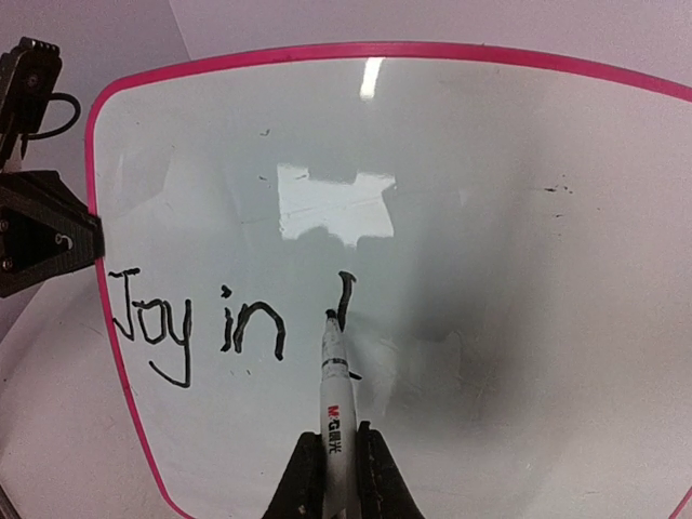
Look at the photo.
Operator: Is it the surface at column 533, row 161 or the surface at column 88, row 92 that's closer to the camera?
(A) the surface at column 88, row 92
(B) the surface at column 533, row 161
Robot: B
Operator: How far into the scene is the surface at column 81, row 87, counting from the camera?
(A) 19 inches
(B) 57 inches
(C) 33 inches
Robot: A
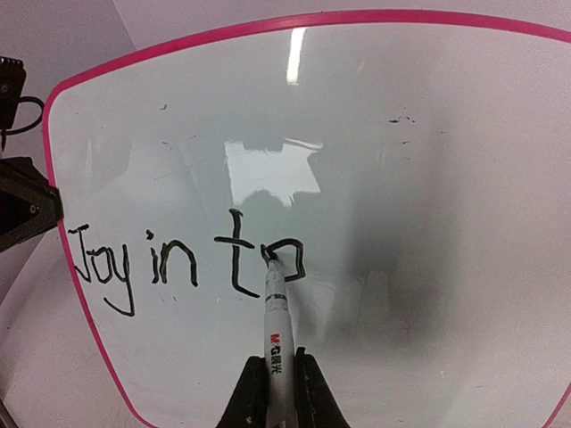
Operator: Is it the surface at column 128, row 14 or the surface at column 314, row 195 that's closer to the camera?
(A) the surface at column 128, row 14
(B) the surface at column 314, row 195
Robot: B
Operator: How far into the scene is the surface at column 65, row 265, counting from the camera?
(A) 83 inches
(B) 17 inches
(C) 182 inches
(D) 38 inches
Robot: B
